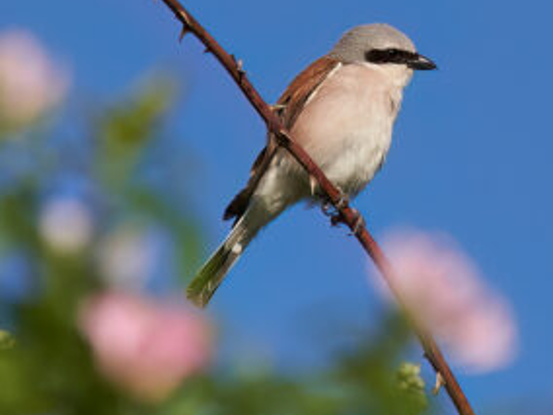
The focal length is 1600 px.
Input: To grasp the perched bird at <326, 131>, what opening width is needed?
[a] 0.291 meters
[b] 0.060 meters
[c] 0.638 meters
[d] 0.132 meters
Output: b
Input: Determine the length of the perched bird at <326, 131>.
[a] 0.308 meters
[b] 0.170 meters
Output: b
